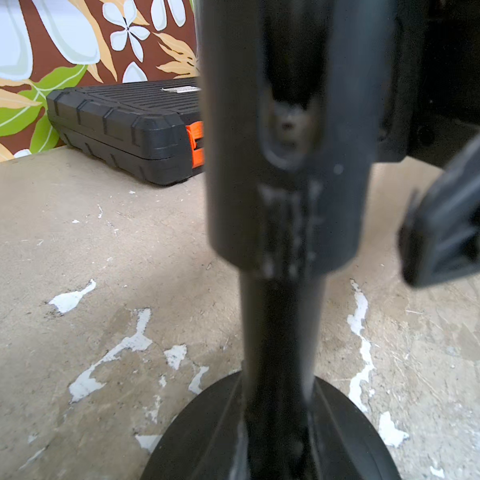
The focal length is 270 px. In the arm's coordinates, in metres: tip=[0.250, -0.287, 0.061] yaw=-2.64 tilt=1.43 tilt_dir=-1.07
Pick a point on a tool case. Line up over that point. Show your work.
Tool case: pixel (133, 124)
Going straight down, the gripper lands at: (276, 460)
Gap right in the picture ≈ -0.167 m
Gap up in the picture ≈ 0.269 m
Picture right, in the arm's axes = (cos(yaw), sin(yaw)) = (cos(-2.64), sin(-2.64)) = (-0.877, -0.481)
Picture up, in the arm's axes = (-sin(yaw), cos(yaw)) = (0.481, -0.877)
Move = gap right × picture right + gap up × picture up = -0.167 × (-0.877, -0.481) + 0.269 × (0.481, -0.877) = (0.276, -0.156) m
New position = tip + move = (0.250, -0.287) + (0.276, -0.156) = (0.526, -0.443) m
Length of the move = √(0.276² + (-0.156)²) = 0.317 m
Already lined up (within 0.02 m)? 0.317 ≥ 0.02, so no
